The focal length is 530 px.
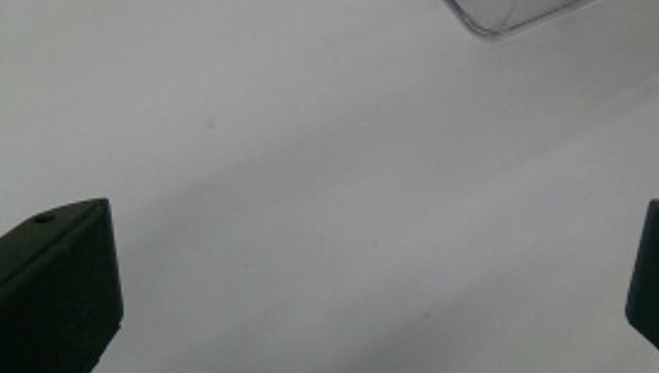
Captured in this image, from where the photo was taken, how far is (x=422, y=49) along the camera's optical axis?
173 millimetres

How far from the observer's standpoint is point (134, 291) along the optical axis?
0.417 ft

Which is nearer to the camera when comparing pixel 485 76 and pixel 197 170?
pixel 197 170

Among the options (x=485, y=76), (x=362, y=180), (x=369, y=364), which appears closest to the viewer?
(x=369, y=364)

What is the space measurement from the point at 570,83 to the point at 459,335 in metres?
0.095

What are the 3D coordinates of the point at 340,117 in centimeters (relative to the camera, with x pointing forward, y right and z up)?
(15.7, 0.3, 2.0)

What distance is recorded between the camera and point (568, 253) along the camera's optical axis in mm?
146

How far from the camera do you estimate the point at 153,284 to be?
12.9cm

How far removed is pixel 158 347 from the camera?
0.400ft

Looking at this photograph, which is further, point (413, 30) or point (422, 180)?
point (413, 30)

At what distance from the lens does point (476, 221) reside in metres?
0.147

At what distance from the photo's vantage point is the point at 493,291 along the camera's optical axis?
13.8cm

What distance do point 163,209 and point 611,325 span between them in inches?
4.86

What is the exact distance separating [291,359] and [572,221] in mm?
89

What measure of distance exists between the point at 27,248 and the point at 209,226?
6.8 cm

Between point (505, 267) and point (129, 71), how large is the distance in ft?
0.398

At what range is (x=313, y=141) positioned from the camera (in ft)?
0.501

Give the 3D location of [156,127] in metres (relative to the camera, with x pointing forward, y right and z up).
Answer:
(0.149, -0.048, 0.017)

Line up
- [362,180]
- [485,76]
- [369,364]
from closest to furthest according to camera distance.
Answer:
[369,364], [362,180], [485,76]

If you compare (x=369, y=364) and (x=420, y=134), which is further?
(x=420, y=134)

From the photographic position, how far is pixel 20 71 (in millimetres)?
152

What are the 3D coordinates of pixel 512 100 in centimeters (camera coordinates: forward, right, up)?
(16.8, 5.8, 2.7)
